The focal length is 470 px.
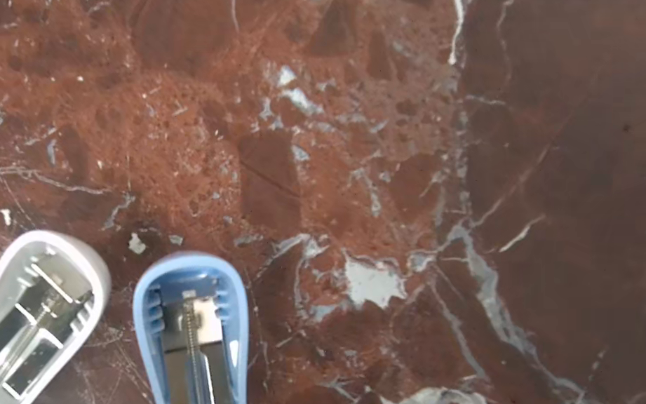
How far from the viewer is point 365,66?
181mm

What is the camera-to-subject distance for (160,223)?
0.147 m

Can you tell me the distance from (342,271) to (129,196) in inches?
2.90

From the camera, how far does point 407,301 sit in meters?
0.168

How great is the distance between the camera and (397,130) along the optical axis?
180 mm

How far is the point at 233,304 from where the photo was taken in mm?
112

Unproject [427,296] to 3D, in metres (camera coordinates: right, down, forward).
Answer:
(0.033, 0.030, 0.170)

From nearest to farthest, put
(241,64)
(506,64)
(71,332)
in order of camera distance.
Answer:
1. (71,332)
2. (241,64)
3. (506,64)

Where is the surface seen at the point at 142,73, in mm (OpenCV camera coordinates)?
(-60, -40, 156)

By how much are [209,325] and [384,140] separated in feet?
0.302

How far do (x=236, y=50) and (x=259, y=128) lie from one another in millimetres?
26

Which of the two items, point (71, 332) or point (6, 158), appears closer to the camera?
point (71, 332)

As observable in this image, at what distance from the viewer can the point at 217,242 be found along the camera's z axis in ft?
0.496

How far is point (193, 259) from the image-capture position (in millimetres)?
106

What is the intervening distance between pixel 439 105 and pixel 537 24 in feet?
0.154

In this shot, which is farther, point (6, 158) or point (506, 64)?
point (506, 64)

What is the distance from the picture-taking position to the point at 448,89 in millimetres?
189

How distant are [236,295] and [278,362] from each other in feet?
0.158

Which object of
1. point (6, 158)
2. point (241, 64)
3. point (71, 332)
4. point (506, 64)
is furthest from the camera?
point (506, 64)

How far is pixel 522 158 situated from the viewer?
0.192 m

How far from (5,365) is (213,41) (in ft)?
0.385

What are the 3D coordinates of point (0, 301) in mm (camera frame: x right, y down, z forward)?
(-80, 22, 102)
